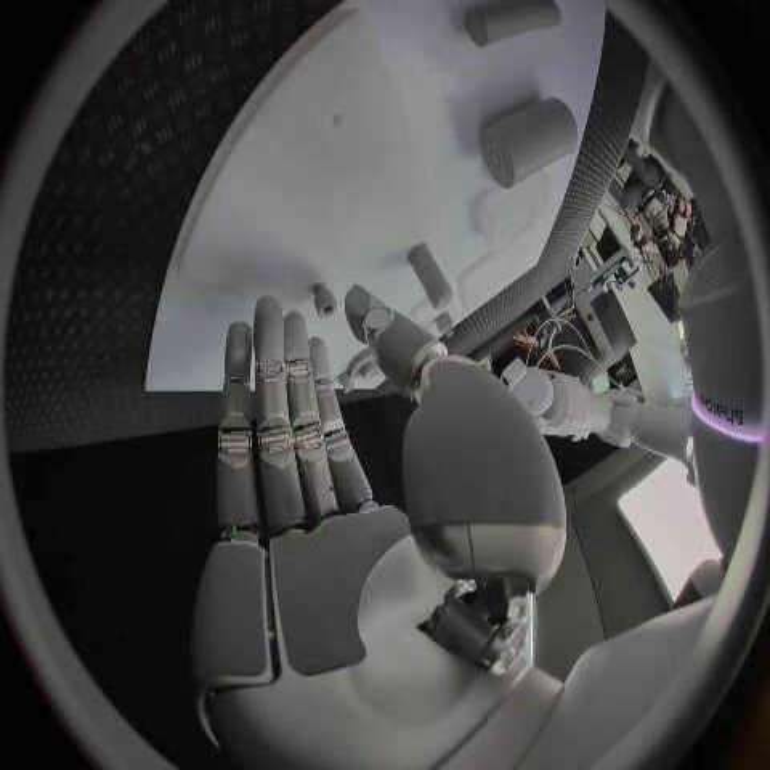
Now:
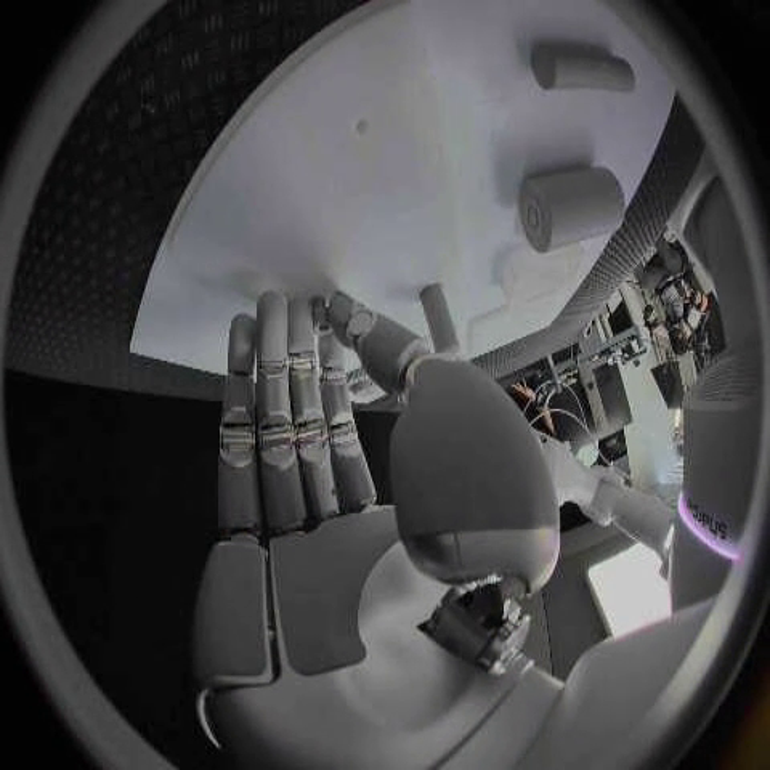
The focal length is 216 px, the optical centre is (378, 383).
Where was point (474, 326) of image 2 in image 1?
[464, 280]
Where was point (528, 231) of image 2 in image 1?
[494, 173]
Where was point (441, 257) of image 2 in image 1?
[421, 220]
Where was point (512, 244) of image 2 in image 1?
[484, 190]
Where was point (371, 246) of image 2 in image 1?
[356, 226]
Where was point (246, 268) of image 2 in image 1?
[246, 277]
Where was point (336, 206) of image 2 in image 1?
[320, 197]
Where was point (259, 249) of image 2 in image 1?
[256, 255]
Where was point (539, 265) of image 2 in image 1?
[512, 203]
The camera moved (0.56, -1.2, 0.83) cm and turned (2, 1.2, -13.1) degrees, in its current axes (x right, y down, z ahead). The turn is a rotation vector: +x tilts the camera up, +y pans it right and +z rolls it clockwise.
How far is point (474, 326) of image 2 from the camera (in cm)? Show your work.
Same point in image 1: (464, 280)
Lens distortion: too large to triangulate
Depth: about 23.5 cm
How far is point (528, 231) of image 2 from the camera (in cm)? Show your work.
Same point in image 1: (494, 173)
Lens distortion: too large to triangulate
Depth: about 9.3 cm
